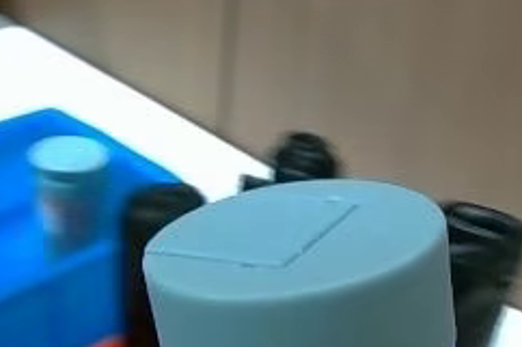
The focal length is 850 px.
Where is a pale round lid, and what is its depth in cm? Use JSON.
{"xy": [303, 302], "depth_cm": 11.0}
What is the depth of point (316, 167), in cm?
42.3
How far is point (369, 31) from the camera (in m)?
0.62
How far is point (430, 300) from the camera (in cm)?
12.1
